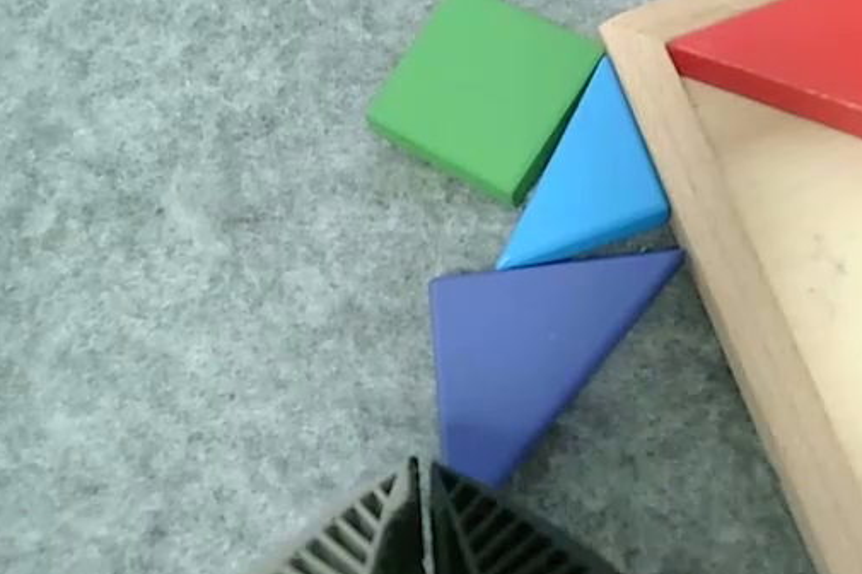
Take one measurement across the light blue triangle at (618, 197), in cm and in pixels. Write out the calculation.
Physical size ≈ 2.5 cm
Endpoints: (550, 161), (667, 223)
Size in the image = √((667 - 550)² + (223 - 161)²) = 132 px
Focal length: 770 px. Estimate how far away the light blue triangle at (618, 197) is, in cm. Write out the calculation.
Depth = focal length × physical size / size in the image = 770 × 2.5 / 132 = 14.6 cm
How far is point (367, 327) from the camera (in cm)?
15.2
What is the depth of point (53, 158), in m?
0.17
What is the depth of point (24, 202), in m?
0.17
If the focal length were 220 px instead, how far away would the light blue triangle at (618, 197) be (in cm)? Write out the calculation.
Depth = focal length × physical size / size in the image = 220 × 2.5 / 132 = 4.2 cm
